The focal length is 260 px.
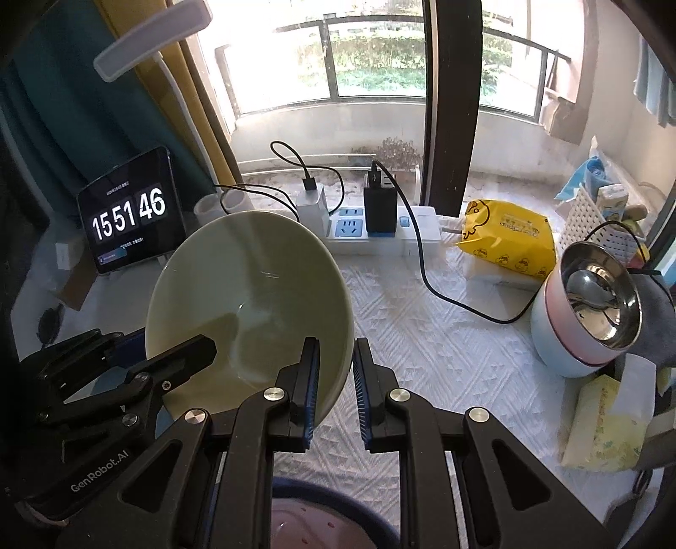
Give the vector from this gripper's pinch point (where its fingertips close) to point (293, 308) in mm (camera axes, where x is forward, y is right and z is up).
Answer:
(29, -26, 17)

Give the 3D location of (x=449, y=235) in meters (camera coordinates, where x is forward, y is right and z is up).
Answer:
(0.332, 0.159, 0.056)

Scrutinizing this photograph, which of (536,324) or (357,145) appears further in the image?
(357,145)

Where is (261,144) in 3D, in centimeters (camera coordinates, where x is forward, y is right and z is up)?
(172.0, -54.8, 98.7)

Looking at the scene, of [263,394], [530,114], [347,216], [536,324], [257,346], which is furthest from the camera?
[530,114]

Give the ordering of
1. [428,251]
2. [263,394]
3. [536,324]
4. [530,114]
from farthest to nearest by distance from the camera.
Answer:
[530,114] → [428,251] → [536,324] → [263,394]

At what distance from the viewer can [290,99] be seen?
5.022 ft

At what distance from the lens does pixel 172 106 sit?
241 millimetres

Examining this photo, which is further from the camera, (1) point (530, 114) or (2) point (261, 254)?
(1) point (530, 114)

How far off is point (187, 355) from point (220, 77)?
204.4 centimetres

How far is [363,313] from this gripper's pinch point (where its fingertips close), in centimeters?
15.7

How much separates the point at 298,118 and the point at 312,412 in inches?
73.90

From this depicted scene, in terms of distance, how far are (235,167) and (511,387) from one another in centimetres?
49.4

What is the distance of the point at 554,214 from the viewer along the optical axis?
50.38 inches

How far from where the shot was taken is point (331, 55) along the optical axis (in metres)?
1.233

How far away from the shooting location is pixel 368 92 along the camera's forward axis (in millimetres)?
1446

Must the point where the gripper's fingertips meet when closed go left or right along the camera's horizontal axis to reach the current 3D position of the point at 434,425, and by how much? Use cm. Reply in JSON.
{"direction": "right", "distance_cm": 2.9}

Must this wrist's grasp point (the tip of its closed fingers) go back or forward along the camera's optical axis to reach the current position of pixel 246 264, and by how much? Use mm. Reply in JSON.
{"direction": "forward", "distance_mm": 26}

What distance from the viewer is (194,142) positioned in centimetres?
29.5

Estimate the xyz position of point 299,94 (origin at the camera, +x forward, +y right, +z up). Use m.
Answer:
(1.503, -0.250, 1.278)

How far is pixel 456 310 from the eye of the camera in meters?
0.267

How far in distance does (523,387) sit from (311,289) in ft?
0.786

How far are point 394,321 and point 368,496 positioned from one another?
0.184m

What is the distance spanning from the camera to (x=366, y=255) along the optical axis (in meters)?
0.331

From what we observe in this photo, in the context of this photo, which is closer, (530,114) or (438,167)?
(438,167)

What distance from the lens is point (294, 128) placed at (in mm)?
1604
